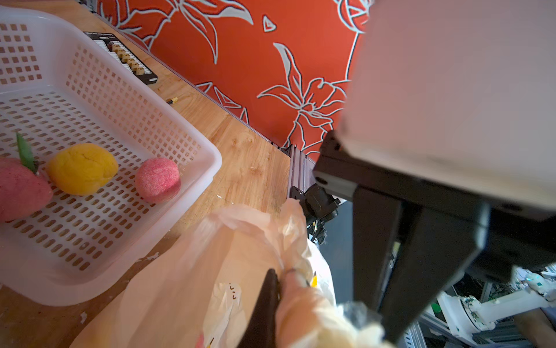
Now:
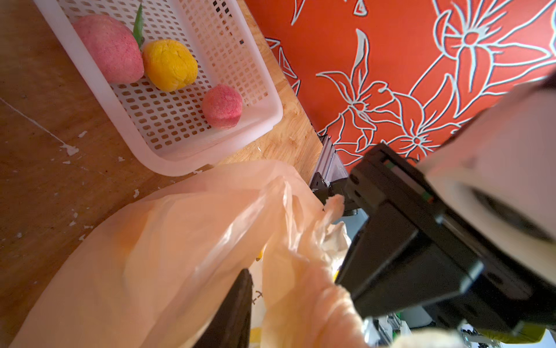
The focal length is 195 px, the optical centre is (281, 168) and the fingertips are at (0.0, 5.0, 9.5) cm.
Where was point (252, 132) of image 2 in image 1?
[192, 191]
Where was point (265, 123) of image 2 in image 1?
[205, 175]
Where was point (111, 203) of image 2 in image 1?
[53, 345]
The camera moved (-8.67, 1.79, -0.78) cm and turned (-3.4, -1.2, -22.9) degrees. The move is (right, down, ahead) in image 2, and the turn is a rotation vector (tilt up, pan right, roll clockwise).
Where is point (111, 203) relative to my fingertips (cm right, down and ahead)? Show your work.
In image 1: (53, 345)
Lens distortion: small
Without the rotation = (53, 345) rotated by (3.4, 1.2, 22.9) degrees = (25, 228)
Disparity in x = 25 - 111 = -86 px
Pixels from centre = 25 - 281 = -256 px
Depth = (focal length * move right - pixels from centre * move ahead) / disparity = (195 * (-8.67) - (-256) * (-0.78)) / (-86) = (-1690.65 - 199.68) / (-86) = -1890.33 / (-86) = 22.0 cm
Right of the camera: about -19.2 cm
Down from the camera: about 3.7 cm
From the fingertips = (right, down, depth) - fingertips = (-19.2, 3.7, 22.0) - (0.0, 5.0, 9.5) = (-19.2, -1.3, 12.5) cm
Between the fingers? no
